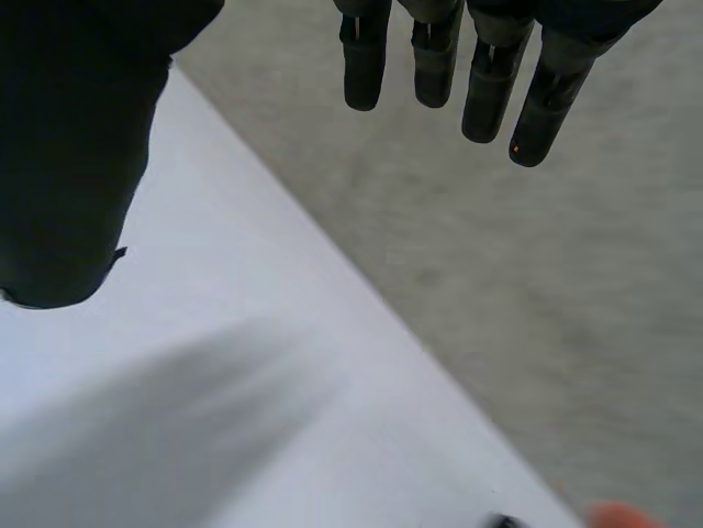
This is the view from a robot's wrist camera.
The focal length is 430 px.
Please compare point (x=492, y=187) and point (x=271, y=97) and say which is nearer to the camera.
point (x=492, y=187)
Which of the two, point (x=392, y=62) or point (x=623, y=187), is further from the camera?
point (x=392, y=62)
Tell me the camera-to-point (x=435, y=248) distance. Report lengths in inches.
23.7
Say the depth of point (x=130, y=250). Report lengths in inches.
12.4
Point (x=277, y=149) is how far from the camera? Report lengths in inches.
26.8
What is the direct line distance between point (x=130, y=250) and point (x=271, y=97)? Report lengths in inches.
17.4
